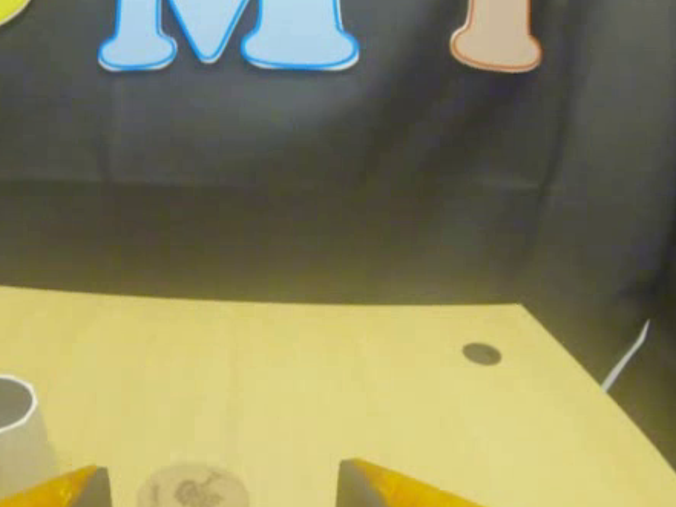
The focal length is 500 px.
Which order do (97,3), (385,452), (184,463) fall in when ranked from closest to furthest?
(184,463) → (385,452) → (97,3)

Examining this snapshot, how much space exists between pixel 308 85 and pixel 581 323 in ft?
1.973

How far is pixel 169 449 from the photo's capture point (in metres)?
0.325

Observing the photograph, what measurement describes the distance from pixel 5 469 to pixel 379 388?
0.337 m

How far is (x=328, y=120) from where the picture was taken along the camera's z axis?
589 mm

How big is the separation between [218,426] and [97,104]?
46.6 centimetres

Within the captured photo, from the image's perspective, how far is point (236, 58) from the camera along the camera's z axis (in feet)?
1.799

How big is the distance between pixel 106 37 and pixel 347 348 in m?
0.520

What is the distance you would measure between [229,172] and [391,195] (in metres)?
0.212

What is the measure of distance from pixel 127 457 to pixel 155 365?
13.3 cm

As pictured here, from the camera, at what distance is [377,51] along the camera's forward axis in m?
0.565

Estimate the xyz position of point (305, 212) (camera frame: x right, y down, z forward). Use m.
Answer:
(-0.040, -0.060, 0.625)

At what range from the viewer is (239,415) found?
0.382 metres

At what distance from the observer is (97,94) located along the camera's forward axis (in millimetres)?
536

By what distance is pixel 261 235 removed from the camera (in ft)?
2.060

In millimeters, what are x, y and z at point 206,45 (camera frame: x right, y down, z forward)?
(-150, -293, 537)

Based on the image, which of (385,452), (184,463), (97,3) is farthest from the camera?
(97,3)

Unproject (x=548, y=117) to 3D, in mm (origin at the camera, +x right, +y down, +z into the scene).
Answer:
(305, -209, 623)

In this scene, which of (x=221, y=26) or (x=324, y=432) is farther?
(x=221, y=26)

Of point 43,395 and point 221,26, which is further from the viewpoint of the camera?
point 221,26

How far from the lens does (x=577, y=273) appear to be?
0.711 meters

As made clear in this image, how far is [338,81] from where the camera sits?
0.574 m

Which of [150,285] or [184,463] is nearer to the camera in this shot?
[184,463]
